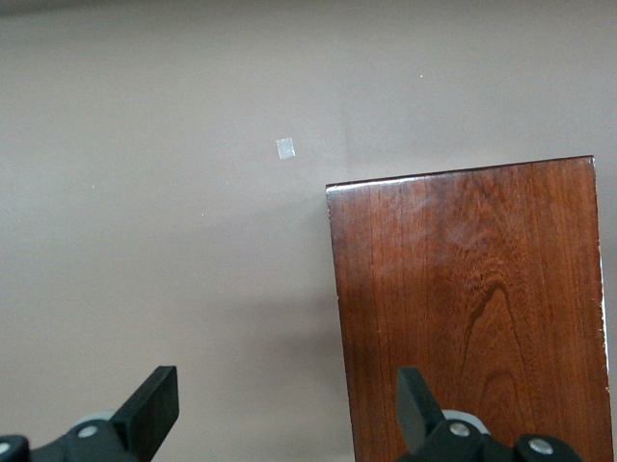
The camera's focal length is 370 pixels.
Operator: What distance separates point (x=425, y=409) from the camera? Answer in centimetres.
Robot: Somewhere near 11.6 cm.
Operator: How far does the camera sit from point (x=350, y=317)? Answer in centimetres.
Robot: The depth is 37.1 cm.
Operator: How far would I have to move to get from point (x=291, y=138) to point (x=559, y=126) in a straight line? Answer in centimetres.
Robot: Just about 39.7 cm.
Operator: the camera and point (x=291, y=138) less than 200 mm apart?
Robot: nope
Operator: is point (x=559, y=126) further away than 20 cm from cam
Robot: yep
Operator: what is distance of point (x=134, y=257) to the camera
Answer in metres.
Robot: Close to 0.592 m.
